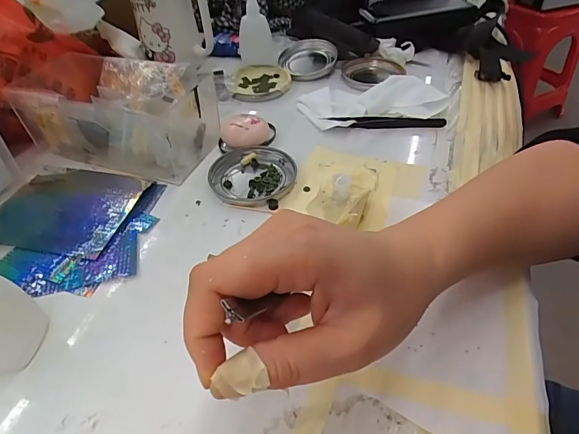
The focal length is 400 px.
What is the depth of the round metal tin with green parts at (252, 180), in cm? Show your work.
Edge pixels: (208, 182), (297, 172)
Actual size ≈ 8.3 cm
Size in pixels = √((297 − 208)² + (182 − 172)²) = 90 px
Depth = focal length × actual size / size in pixels = 400 × 8.3 / 90 = 36.9 cm
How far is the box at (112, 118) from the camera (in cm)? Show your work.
Edge pixels: (6, 99), (219, 119)
Actual size ≈ 21.2 cm
Size in pixels = √((219 − 6)² + (119 − 99)²) = 214 px
Depth = focal length × actual size / size in pixels = 400 × 21.2 / 214 = 39.6 cm
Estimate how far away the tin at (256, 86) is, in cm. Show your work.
Edge pixels: (228, 84), (291, 84)
Actual size ≈ 8.0 cm
Size in pixels = 291 − 228 = 63 px
Depth = focal length × actual size / size in pixels = 400 × 8.0 / 63 = 50.8 cm
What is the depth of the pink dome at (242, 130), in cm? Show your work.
Edge pixels: (220, 134), (270, 129)
Actual size ≈ 5.1 cm
Size in pixels = √((270 − 220)² + (134 − 129)²) = 50 px
Depth = focal length × actual size / size in pixels = 400 × 5.1 / 50 = 40.8 cm
